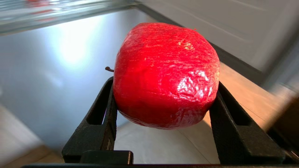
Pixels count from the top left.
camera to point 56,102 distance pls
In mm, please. 665 millimeters.
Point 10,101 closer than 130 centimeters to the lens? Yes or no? Yes.
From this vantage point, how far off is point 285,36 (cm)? 24.9 centimeters.
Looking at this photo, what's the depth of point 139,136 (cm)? 108.5 centimeters.
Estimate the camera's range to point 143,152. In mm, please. 1006 millimeters.
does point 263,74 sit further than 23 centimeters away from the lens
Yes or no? Yes.
